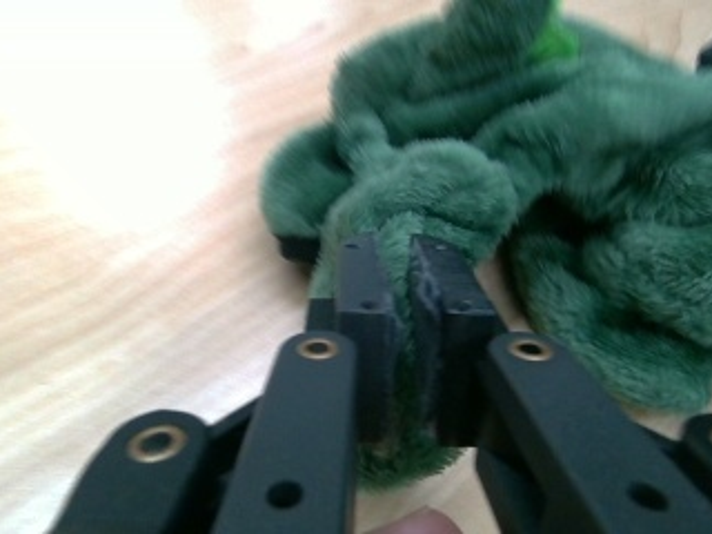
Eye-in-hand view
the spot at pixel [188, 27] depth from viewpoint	9.7 inches
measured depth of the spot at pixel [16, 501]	4.4 inches
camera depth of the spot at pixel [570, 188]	5.7 inches
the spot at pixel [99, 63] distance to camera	8.6 inches
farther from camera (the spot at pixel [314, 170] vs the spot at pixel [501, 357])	The spot at pixel [314, 170]
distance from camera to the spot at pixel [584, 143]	5.4 inches
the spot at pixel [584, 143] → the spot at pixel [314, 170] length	3.2 inches
